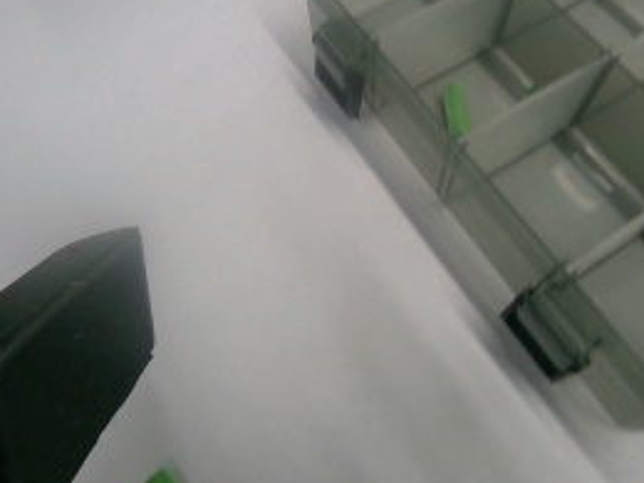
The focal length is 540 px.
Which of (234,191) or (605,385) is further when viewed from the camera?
(234,191)

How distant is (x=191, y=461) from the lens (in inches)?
6.76

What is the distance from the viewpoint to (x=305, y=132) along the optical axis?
21.3 centimetres

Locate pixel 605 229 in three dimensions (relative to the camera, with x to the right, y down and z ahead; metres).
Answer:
(0.102, -0.004, 0.186)

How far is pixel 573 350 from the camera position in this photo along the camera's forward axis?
0.469 ft

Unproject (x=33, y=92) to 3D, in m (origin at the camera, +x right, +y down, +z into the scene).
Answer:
(-0.120, -0.062, 0.231)

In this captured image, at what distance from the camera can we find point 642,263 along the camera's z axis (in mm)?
179

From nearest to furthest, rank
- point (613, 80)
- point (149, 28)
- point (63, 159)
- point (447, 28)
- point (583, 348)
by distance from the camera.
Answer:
point (583, 348) → point (613, 80) → point (447, 28) → point (63, 159) → point (149, 28)

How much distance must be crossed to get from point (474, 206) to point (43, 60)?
0.637ft

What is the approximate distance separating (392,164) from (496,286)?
0.197 ft

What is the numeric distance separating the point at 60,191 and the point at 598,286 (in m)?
0.200

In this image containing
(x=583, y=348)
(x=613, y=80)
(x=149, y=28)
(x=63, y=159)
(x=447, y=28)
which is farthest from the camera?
(x=149, y=28)

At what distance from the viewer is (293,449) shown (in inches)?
6.71

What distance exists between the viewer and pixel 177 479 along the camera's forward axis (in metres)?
0.170

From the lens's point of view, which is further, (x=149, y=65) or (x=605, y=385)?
(x=149, y=65)

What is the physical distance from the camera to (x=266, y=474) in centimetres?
16.8

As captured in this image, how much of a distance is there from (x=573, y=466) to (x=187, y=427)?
12.0 centimetres

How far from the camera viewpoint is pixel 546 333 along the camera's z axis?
0.489 ft

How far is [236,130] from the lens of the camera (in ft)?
0.710

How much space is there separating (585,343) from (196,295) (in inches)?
4.93

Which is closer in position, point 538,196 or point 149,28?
point 538,196

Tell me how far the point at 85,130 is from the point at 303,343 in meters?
0.125

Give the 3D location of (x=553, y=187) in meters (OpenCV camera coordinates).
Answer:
(0.086, -0.020, 0.193)
